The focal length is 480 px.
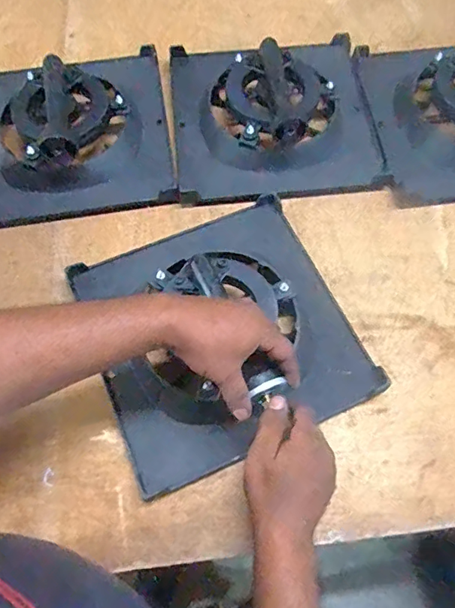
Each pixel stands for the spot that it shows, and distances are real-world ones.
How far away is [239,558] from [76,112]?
0.606 metres

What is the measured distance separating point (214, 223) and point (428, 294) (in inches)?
11.70

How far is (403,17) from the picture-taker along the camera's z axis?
838mm

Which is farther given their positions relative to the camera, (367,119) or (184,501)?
(367,119)

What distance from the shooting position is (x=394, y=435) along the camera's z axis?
1.777 ft

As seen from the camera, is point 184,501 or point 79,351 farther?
point 184,501

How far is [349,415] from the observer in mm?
548

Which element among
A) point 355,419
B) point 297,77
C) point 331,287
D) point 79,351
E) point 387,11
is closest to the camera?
point 79,351

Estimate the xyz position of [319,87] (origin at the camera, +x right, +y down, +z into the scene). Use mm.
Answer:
(134, -313, 690)

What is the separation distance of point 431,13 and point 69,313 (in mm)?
845

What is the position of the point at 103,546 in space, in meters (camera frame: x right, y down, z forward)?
(-0.128, 0.250, 0.492)

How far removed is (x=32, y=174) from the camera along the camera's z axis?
664 millimetres

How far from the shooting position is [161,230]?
25.87 inches

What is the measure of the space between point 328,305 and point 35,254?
399mm

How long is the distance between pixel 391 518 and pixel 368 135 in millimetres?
507

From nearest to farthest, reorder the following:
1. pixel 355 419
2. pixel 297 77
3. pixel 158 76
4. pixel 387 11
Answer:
pixel 355 419 → pixel 297 77 → pixel 158 76 → pixel 387 11

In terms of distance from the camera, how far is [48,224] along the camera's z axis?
2.191 feet

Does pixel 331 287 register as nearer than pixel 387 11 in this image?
Yes

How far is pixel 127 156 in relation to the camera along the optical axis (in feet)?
2.301

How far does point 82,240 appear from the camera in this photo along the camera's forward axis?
2.145ft

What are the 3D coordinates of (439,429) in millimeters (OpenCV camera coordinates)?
(242, 143, 544)

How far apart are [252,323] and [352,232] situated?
0.975ft

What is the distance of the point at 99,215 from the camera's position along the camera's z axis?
0.674m
